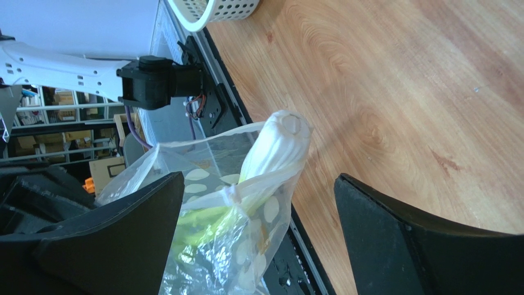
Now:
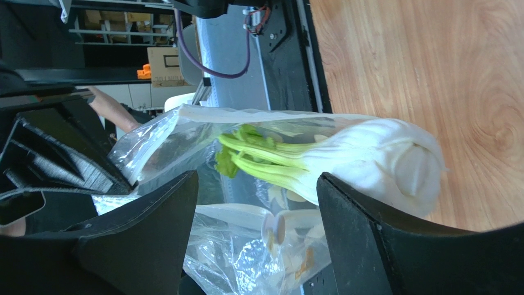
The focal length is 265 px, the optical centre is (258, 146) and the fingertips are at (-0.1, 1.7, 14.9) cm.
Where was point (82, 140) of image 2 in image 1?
[70, 193]
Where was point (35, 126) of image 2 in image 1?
[33, 184]
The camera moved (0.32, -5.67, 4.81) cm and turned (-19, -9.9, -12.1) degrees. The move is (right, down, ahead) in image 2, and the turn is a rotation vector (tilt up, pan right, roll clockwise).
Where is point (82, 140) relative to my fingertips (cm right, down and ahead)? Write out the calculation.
Match in image 1: (70, 193)
Lens distortion: small
With the camera's turn undone = (70, 193) rotated by (19, 9.9, 12.1) degrees = (133, 72)
Parallax in y = 72 - 140 = -68 px
Pixels from centre = 72 - 146 = -74 px
Depth = (focal length * move down - pixels from centre * move ahead) / parallax = (265 * (-5.67) - (-74) * 4.81) / (-68) = (-1502.55 - (-355.94)) / (-68) = -1146.61 / (-68) = 16.9 cm
Right of the camera = (x - centre x) * depth / focal length = (82 - 258) * 16.9 / 265 = -11.2 cm
Down from the camera = (y - centre y) * depth / focal length = (140 - 146) * 16.9 / 265 = -0.4 cm
Offset = (right, down, depth) - fingertips = (-11.2, -0.4, 16.9) - (-0.1, 1.7, 14.9) = (-11.1, -2.1, 2.0) cm
Is that point where the fingertips would close? no
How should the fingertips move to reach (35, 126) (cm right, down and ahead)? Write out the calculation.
Match in image 1: (33, 184)
Lens distortion: small
With the camera's turn undone = (33, 184) rotated by (19, 9.9, 12.1) degrees = (103, 57)
Parallax in y = 57 - 126 = -69 px
Pixels from centre = 57 - 146 = -89 px
Depth = (focal length * move down - pixels from centre * move ahead) / parallax = (265 * (-5.67) - (-89) * 4.81) / (-69) = (-1502.55 - (-428.09)) / (-69) = -1074.46 / (-69) = 15.6 cm
Right of the camera: about -13.3 cm
Down from the camera: about -1.2 cm
Offset = (right, down, depth) - fingertips = (-13.3, -1.2, 15.6) - (-0.1, 1.7, 14.9) = (-13.2, -2.9, 0.7) cm
Is that point where the fingertips would close? no
